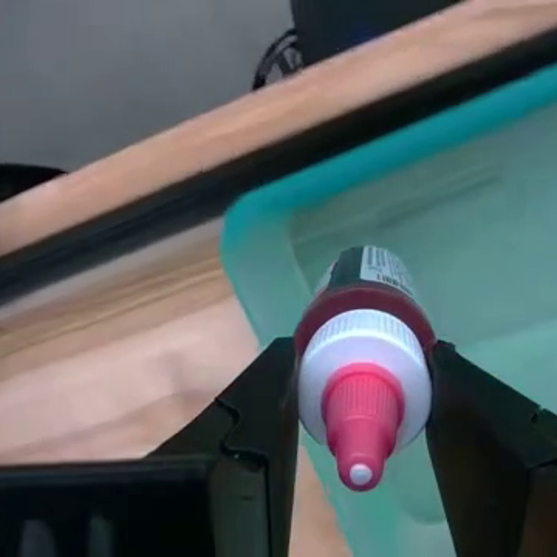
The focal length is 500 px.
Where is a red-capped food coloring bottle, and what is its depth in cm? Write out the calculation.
Location: (365, 338)
Edges: (298, 372), (425, 364)
Span in the image = √((425 - 298)² + (372 - 364)²) = 127 px
Actual span ≈ 2.3 cm
Distance = focal length × actual span / span in the image = 500 × 2.3 / 127 = 9.1 cm
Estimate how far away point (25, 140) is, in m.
1.080
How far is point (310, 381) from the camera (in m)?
0.090
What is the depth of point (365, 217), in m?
0.223
